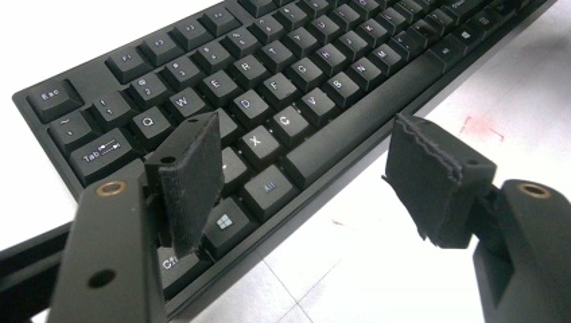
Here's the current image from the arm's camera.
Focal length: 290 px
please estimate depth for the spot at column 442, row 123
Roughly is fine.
Its depth is about 18 centimeters.
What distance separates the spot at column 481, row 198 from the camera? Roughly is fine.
Roughly 6 centimeters from the viewpoint.
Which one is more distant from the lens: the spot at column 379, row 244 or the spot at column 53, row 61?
I think the spot at column 53, row 61.
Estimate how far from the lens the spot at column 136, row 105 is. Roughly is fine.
Close to 14 centimeters.
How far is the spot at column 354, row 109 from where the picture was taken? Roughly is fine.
15 centimeters or so.
